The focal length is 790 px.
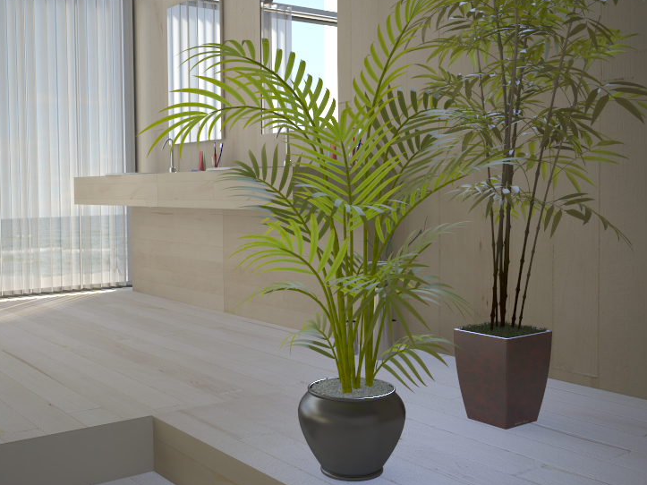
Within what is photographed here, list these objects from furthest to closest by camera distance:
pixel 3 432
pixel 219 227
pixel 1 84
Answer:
pixel 1 84, pixel 219 227, pixel 3 432

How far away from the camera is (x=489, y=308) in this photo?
10.2 ft

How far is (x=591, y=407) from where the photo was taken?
2.52 m

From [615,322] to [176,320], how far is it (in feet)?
7.42

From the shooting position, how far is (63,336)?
146 inches

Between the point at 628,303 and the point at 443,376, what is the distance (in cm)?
68

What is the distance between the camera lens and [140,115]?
544 centimetres

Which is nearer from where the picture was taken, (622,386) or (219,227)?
(622,386)

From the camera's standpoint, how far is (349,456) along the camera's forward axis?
1823mm

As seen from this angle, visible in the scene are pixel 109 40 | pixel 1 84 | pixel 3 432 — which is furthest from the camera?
pixel 109 40

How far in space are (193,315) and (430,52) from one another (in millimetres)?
1947

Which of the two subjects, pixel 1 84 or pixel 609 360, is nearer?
pixel 609 360

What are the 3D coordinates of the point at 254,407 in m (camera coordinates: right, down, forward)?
(-0.22, 0.52, 2.50)

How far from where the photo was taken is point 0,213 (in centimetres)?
488

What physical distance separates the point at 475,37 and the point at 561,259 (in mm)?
915

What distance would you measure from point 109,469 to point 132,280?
3.12 m

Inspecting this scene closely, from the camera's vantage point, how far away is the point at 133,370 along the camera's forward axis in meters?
3.01

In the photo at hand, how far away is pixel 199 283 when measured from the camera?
4617 millimetres

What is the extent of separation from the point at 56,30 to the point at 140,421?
3.50 m

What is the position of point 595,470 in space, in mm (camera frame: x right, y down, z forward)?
(656, 550, 1967)

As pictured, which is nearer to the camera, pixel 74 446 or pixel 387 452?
pixel 387 452

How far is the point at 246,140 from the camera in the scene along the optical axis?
4.39 meters

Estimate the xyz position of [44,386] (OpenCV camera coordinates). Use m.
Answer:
(-0.98, 0.51, 2.75)
